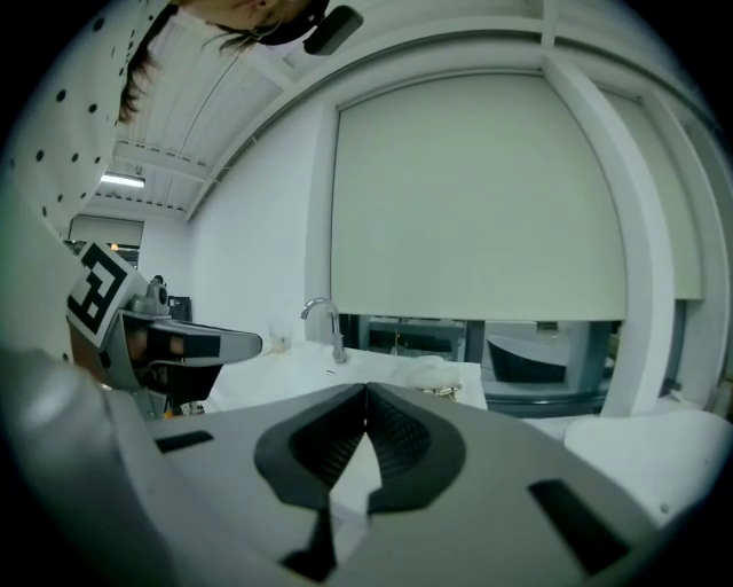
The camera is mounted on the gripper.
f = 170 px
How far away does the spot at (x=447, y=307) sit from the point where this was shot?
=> approx. 713 mm
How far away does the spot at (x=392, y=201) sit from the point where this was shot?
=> approx. 813 mm
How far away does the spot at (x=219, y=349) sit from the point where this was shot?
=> approx. 120 mm
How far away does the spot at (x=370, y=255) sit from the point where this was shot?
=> approx. 870 mm
